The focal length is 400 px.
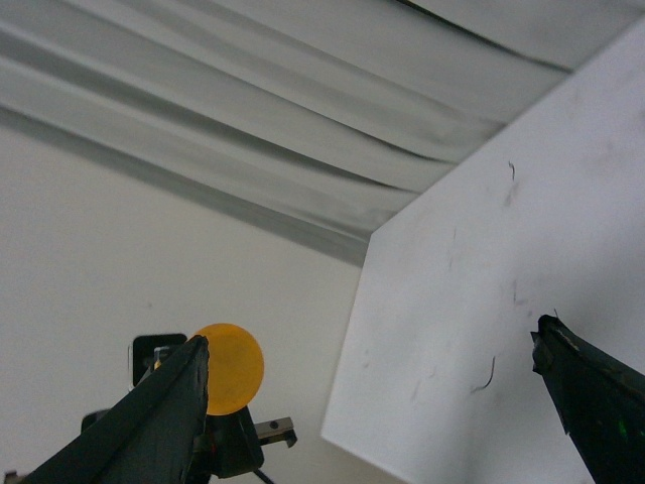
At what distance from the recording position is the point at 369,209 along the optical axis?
858mm

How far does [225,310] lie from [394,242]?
0.383m

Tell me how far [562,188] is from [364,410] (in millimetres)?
477

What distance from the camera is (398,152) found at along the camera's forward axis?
0.657 m

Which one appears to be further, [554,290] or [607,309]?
[554,290]

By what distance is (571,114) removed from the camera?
0.444 metres

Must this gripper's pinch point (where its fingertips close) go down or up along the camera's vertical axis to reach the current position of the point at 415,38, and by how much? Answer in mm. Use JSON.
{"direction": "up", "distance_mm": 253}

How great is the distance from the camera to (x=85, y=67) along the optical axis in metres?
0.594

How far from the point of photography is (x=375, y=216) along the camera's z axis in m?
0.884

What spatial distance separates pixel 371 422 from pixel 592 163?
48.8 centimetres

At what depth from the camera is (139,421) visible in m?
0.069

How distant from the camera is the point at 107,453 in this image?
0.063 meters

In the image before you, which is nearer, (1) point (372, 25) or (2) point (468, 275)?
(1) point (372, 25)

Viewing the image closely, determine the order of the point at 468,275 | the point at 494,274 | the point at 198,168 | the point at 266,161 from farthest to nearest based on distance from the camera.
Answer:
the point at 198,168 → the point at 266,161 → the point at 468,275 → the point at 494,274

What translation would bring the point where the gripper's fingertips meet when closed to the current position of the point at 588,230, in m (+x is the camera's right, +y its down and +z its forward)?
(0.238, -0.038, 0.269)

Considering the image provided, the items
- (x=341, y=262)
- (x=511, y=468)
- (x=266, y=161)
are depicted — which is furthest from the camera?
(x=341, y=262)

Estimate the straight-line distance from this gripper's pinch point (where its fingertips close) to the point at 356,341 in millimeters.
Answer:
762

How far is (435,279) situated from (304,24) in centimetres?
39.3

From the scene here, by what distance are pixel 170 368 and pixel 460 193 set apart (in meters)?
0.611

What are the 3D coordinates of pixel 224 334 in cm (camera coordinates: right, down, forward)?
(-4.3, 3.8, 17.5)

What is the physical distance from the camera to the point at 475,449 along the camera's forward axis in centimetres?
40.8

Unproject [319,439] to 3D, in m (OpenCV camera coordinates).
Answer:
(-0.007, 0.410, 0.851)

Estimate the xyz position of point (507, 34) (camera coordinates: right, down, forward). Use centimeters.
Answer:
(19.4, -22.3, 41.8)

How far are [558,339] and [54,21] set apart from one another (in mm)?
680

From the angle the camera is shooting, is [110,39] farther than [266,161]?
No

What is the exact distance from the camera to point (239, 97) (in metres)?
0.590

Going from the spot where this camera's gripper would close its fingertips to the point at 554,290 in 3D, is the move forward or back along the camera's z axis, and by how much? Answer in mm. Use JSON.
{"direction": "forward", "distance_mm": 280}
